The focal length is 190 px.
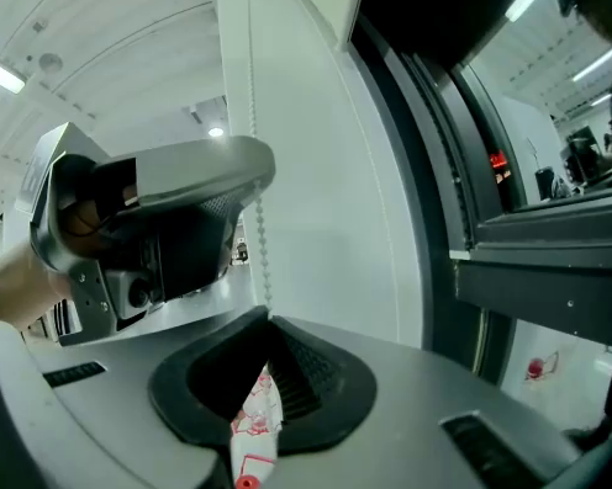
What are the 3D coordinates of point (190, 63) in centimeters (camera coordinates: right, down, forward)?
(-92.5, -156.7, 95.9)

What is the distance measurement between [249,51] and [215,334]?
0.448m

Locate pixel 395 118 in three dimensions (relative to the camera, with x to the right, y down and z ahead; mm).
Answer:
(146, -186, 244)

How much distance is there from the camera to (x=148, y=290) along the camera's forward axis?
0.097 m

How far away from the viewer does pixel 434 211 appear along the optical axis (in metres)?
0.252

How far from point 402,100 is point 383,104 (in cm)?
3.3

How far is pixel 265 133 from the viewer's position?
0.845 ft

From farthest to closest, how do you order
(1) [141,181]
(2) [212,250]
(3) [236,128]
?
(3) [236,128] → (2) [212,250] → (1) [141,181]

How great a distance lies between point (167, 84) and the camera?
104.9cm

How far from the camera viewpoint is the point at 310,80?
256mm

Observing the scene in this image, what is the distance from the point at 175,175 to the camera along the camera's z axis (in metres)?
0.072

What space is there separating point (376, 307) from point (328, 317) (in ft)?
0.224

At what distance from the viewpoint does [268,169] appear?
9.9 cm

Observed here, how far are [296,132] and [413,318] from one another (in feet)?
1.089

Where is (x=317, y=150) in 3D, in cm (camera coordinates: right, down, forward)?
(2.2, -14.3, 26.8)

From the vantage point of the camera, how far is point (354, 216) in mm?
265

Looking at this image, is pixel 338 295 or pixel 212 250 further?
pixel 338 295

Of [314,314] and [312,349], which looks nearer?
[312,349]

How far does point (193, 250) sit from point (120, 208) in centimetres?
5.6

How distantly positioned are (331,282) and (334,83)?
331 millimetres

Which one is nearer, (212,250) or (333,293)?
(212,250)

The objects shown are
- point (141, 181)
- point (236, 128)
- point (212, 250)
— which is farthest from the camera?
point (236, 128)

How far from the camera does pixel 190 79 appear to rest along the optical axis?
1.096 m
